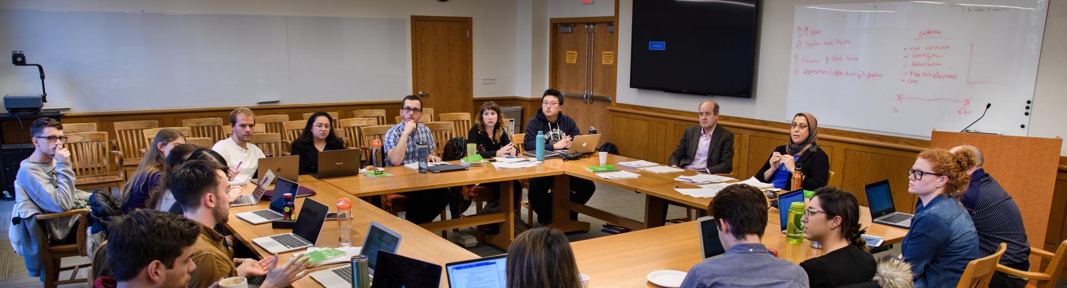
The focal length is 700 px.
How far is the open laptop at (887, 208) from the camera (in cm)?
378.9
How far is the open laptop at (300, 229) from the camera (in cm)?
317.2
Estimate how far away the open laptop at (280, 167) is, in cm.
435.9
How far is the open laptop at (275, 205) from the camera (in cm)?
367.2
